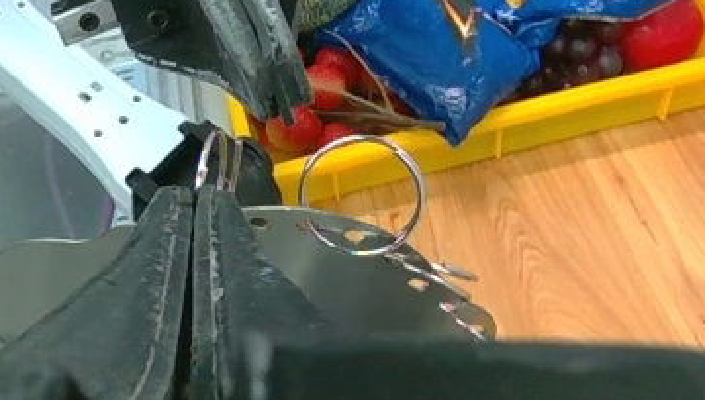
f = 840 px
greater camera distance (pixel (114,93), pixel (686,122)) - Pixel (686,122)
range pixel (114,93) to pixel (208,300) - 43.6 centimetres
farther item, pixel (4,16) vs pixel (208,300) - Pixel (4,16)
